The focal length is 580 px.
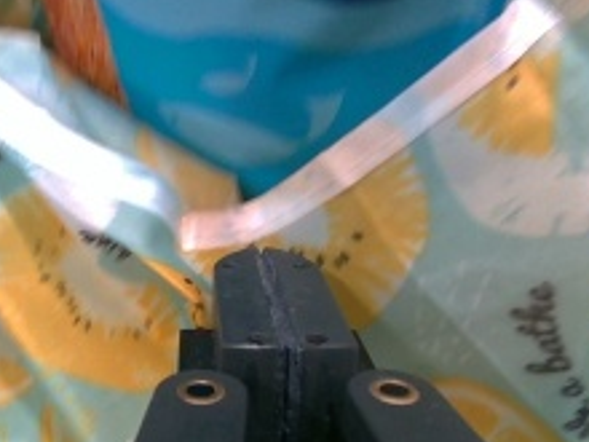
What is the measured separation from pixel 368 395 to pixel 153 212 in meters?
0.07

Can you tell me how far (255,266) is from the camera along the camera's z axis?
0.11 m

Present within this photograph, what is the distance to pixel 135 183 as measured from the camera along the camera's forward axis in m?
0.13

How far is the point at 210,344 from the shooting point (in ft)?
0.29

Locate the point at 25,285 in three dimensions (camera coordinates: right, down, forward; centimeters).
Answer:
(-6.5, 1.5, 13.3)

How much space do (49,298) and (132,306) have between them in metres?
0.02

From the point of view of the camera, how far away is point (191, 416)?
64mm

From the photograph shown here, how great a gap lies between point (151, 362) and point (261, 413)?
1.96 inches

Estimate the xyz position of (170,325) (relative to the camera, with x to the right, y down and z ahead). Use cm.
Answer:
(-2.7, 2.3, 12.3)

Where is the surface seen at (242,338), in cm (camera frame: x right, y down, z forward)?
(-0.7, 1.6, 8.0)

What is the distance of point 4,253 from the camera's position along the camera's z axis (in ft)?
0.44

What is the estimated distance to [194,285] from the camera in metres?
0.12

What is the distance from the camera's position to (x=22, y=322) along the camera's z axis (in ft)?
0.42

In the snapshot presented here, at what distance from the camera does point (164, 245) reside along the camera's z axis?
0.12 m

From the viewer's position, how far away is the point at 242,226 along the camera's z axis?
0.405 feet

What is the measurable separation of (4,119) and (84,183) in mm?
26
